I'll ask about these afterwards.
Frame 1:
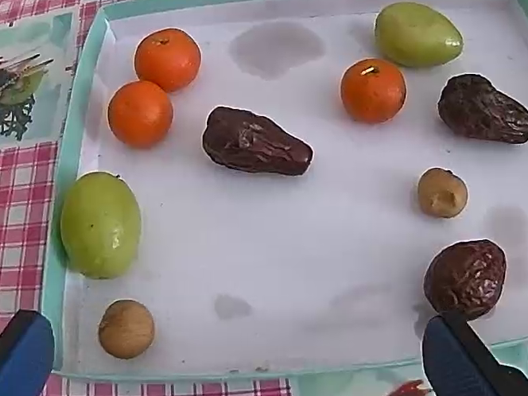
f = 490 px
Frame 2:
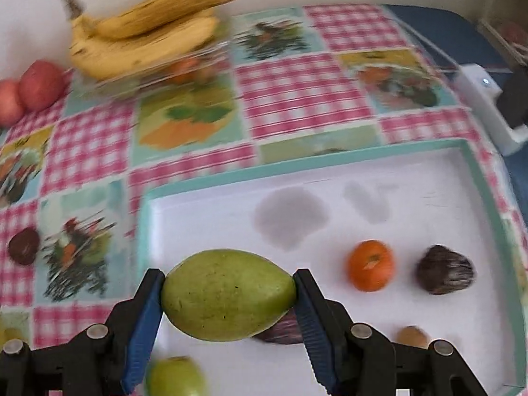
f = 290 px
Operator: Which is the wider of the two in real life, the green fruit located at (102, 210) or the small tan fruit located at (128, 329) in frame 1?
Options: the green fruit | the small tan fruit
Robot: the green fruit
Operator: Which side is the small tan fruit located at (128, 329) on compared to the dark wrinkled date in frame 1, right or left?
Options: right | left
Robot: left
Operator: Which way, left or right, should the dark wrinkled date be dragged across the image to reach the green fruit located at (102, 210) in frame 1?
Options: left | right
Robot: left
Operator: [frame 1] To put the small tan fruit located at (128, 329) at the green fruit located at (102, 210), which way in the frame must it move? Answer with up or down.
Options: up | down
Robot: up
